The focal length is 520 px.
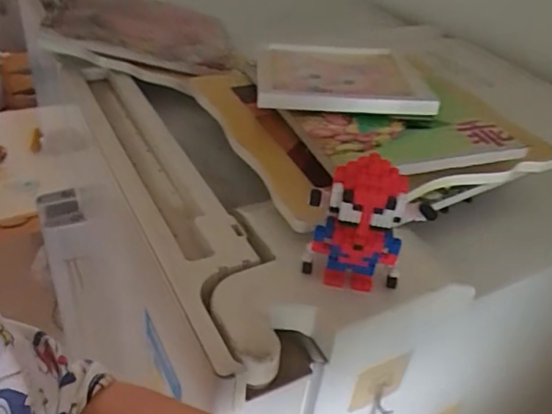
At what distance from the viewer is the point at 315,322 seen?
389 mm

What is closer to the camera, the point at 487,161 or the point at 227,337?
the point at 227,337

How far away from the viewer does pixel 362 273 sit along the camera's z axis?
395 millimetres

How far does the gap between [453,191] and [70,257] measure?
0.645m

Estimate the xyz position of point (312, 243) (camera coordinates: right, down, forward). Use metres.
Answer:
(0.028, 0.028, 0.395)

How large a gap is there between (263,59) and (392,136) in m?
0.224

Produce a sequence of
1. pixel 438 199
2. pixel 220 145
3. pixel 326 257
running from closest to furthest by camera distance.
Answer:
pixel 326 257 → pixel 438 199 → pixel 220 145

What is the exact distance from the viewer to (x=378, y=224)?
0.350 m

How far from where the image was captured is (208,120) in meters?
0.644

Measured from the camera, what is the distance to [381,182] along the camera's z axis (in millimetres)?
340

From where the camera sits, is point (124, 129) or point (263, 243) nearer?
point (263, 243)

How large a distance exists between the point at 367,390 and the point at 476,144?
0.242m

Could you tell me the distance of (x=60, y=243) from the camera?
0.869 metres

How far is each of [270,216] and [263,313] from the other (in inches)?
4.05

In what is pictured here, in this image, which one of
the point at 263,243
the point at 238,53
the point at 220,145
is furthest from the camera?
the point at 238,53

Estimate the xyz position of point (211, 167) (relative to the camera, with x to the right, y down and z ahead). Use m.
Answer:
(-0.075, -0.046, 0.611)

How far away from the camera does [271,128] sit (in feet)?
1.737

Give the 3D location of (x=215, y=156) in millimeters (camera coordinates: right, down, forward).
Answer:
(-72, -60, 623)

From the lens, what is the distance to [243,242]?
1.432ft

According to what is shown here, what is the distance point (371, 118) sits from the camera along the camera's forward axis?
0.496m

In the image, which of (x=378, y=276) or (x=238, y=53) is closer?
(x=378, y=276)

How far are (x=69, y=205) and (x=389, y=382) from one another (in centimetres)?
62.3

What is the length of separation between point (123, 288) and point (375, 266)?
0.600 meters
